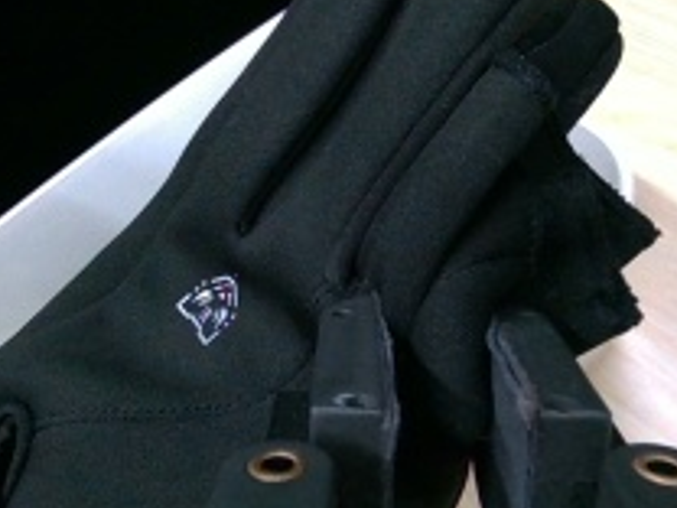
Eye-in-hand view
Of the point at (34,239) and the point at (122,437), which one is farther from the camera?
Of the two, the point at (122,437) and the point at (34,239), the farther is the point at (34,239).

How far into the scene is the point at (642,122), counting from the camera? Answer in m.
The point at (642,122) appears at a camera distance of 0.357 meters.

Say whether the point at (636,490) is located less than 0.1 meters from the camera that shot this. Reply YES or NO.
YES

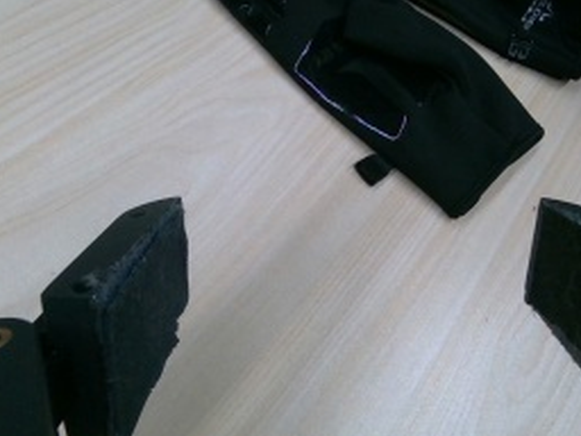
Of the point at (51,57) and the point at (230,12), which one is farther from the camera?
Of the two, the point at (230,12) and the point at (51,57), the farther is the point at (230,12).

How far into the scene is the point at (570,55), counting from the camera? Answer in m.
The point at (570,55) appears at a camera distance of 0.285 meters.

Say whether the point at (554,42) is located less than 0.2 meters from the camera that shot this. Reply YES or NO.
NO

